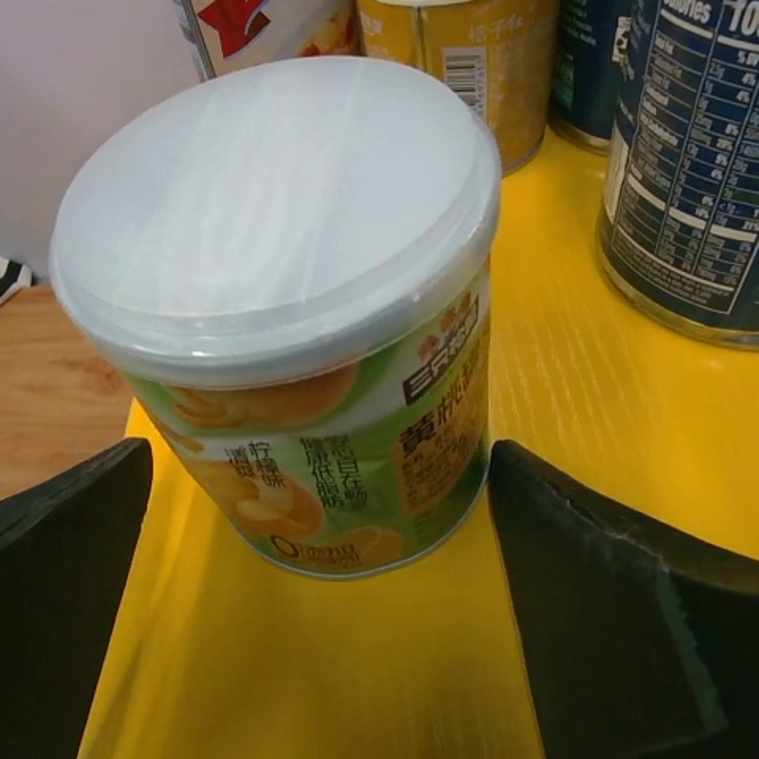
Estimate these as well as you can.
**Along the approach axis only, how far from the fingertips to the blue silver-topped can located at (726, 220)?
(A) 0.8cm
(B) 1.6cm
(C) 3.4cm
(D) 7.1cm**
C

**The lid located at (294, 209), left or right of the fingertips, and how much? (Unit: cm)**
left by 0.1cm

**Which side of the fingers is the blue silver-topped can located at (726, 220) on, and how far over?
(A) left by 9.3cm
(B) right by 9.3cm**
B

